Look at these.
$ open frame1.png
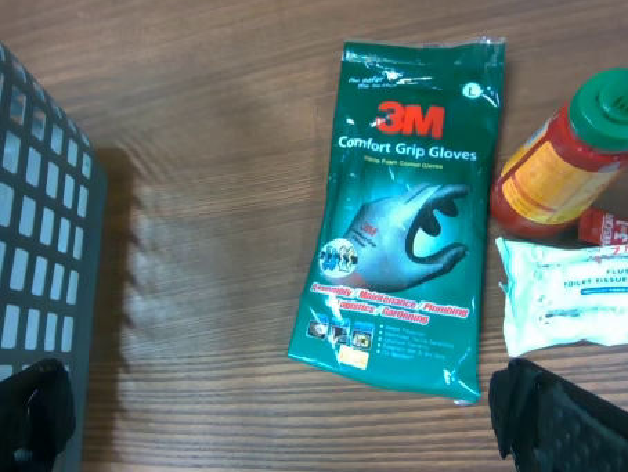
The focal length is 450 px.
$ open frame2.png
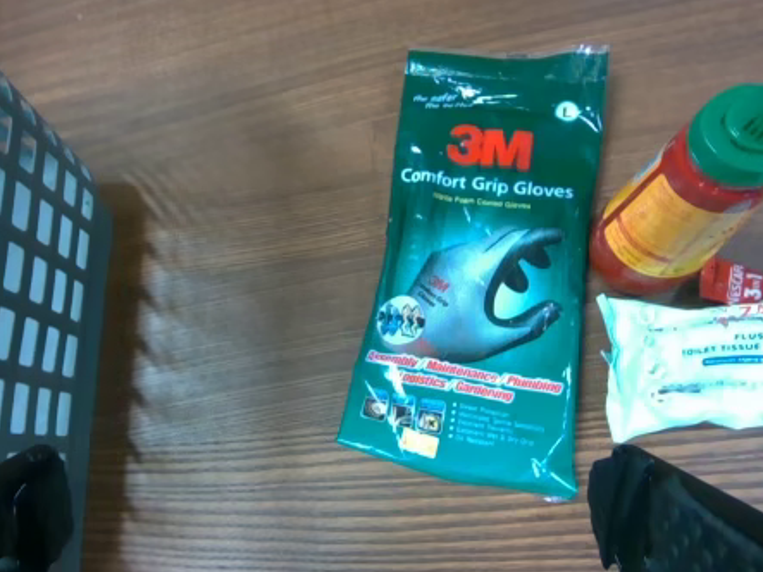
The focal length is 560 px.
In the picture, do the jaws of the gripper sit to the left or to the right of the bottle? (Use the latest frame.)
left

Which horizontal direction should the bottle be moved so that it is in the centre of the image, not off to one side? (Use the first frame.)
left

